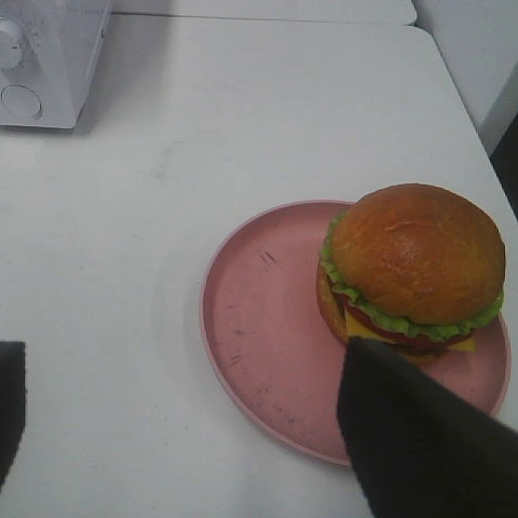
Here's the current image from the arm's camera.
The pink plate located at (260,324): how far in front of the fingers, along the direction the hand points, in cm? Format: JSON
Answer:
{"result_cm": 24.0}
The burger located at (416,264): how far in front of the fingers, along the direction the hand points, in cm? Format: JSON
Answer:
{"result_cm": 18.3}
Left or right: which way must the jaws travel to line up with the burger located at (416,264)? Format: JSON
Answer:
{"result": "right"}
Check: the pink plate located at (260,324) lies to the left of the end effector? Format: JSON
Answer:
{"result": false}
